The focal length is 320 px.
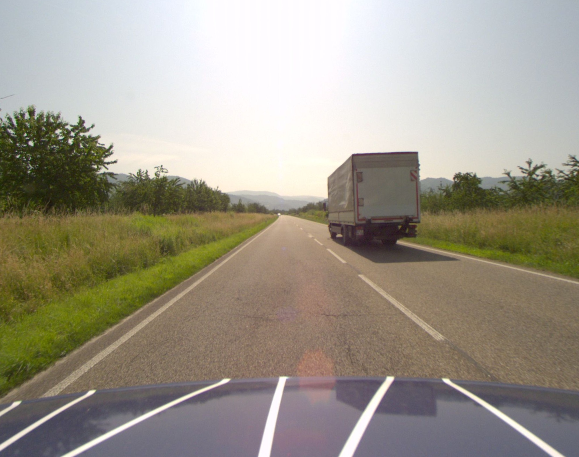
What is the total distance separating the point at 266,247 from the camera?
16492mm

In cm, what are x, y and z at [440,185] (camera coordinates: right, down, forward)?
(504, -146, 1065)

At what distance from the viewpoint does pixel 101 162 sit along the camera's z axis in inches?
810

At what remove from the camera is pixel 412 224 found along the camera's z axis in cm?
1090

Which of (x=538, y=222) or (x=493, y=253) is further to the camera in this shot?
(x=538, y=222)

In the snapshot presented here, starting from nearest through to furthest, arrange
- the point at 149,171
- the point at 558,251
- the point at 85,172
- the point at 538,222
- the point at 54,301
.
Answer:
the point at 54,301
the point at 558,251
the point at 538,222
the point at 85,172
the point at 149,171

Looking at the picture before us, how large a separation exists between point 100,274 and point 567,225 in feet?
50.5

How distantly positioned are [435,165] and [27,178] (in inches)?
880

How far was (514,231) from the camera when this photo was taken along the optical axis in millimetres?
13122

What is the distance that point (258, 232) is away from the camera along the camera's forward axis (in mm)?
29013

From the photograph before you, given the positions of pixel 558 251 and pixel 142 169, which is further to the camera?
pixel 142 169

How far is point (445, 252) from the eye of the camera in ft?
40.3

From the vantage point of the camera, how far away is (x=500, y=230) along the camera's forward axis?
527 inches

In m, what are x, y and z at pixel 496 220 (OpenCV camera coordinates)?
(9.17, -0.38, 14.31)

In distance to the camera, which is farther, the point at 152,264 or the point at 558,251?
the point at 152,264

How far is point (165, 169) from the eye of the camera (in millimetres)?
36976

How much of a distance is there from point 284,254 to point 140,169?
4540cm

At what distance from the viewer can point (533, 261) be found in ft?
31.2

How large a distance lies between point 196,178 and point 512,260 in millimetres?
47845

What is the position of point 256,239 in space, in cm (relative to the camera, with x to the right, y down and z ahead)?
(-228, 74, 2187)

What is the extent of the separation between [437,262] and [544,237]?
14.9 feet

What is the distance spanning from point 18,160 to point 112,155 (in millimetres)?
5246

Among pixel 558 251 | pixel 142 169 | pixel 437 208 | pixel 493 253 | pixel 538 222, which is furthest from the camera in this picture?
pixel 142 169
